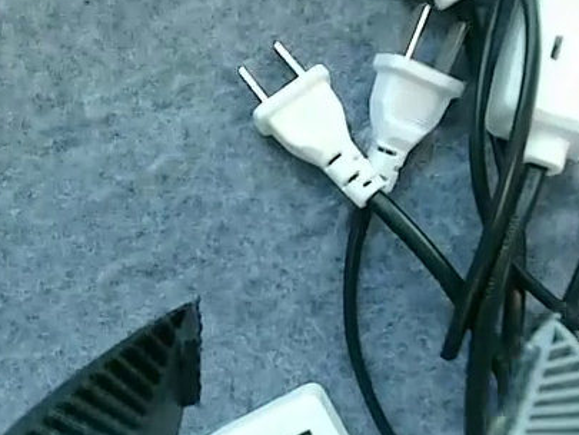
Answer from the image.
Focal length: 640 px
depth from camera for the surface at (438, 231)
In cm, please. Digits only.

18.6

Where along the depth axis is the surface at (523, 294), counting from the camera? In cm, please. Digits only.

18.1

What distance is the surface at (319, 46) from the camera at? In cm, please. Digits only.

19.2

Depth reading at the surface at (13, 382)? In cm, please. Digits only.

19.5

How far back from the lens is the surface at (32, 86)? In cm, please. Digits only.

19.8

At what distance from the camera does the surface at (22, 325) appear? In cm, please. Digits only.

19.6

